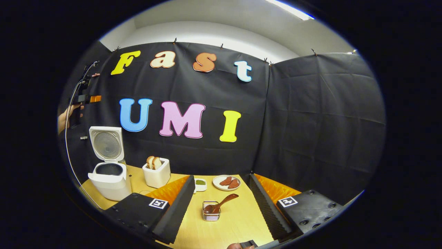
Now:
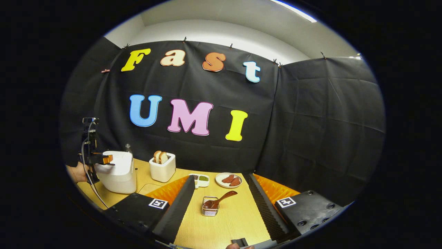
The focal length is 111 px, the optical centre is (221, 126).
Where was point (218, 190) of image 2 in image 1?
[217, 193]
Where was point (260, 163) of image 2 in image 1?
[257, 163]
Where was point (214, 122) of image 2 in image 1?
[207, 123]
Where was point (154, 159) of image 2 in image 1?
[147, 165]
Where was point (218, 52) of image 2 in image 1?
[208, 52]
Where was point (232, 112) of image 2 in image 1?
[225, 112]
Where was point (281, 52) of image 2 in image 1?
[272, 51]
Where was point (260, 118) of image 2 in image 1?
[253, 117]
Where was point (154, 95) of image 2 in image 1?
[144, 98]
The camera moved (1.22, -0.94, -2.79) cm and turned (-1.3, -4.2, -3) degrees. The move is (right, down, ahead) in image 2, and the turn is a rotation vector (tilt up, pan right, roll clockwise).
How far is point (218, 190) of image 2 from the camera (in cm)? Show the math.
In image 1: (217, 193)
Lens distortion: too large to triangulate
Depth: about 60.5 cm
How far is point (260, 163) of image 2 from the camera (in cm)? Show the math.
In image 1: (257, 163)
Lens distortion: too large to triangulate
Depth: about 105.4 cm
